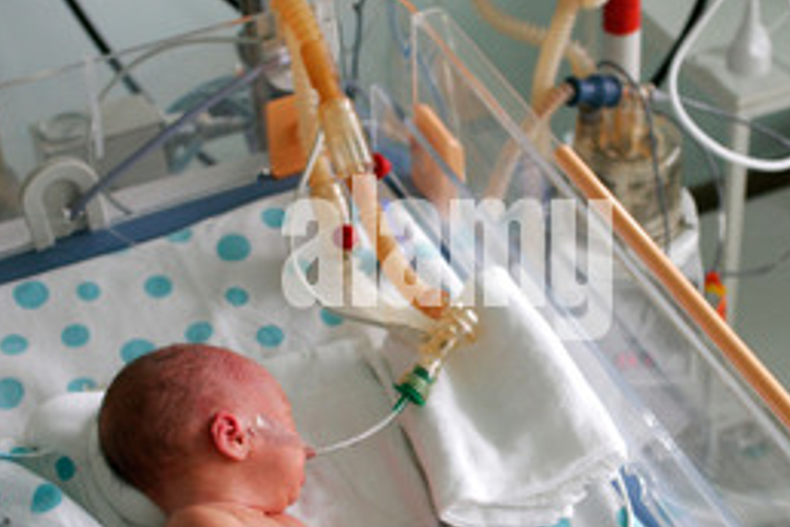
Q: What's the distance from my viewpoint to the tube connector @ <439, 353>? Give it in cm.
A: 143.5 centimeters
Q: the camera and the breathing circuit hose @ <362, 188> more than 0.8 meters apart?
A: yes
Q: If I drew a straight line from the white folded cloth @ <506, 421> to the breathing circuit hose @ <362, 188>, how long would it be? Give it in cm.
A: 19.7 centimeters
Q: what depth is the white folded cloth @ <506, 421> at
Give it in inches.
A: 55.6 inches
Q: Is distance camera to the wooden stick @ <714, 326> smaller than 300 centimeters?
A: yes
